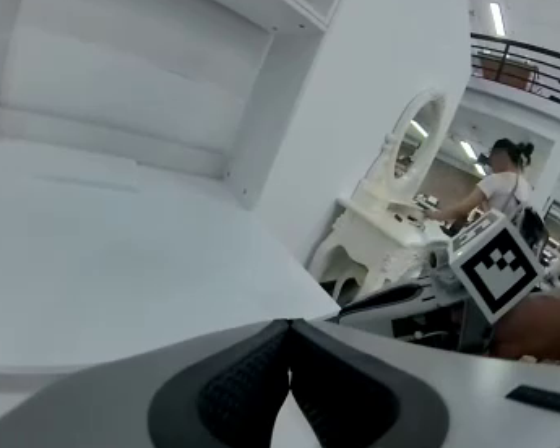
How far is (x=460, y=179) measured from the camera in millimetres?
5339

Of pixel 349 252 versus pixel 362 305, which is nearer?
pixel 362 305

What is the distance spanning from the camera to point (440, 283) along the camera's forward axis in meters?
0.210

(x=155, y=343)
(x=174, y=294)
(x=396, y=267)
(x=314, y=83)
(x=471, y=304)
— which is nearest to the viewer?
(x=471, y=304)

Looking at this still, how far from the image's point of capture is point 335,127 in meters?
1.020

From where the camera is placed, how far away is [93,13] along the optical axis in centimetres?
38.0

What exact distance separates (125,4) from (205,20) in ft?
0.706

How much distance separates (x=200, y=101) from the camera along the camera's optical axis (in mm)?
654

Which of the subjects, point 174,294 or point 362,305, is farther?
point 174,294

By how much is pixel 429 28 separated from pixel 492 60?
11.697ft

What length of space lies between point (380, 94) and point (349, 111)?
0.230m

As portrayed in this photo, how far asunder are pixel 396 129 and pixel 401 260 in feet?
2.433

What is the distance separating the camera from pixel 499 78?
2.688 meters

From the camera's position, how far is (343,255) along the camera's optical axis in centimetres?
153.2

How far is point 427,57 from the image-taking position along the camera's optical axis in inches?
43.06

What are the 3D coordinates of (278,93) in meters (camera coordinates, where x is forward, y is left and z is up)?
(0.617, 0.006, 0.359)

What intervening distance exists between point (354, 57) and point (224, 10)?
0.580 m

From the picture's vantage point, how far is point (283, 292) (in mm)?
424

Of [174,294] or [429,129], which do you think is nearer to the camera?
[174,294]

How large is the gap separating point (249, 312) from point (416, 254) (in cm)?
114.5

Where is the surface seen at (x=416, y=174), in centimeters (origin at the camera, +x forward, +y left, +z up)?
(165.6, -101.7, 35.6)

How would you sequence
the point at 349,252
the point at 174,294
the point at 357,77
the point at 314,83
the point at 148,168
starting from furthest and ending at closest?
the point at 349,252
the point at 357,77
the point at 314,83
the point at 148,168
the point at 174,294

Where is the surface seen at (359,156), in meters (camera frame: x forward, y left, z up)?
(1.224, -0.421, 0.353)
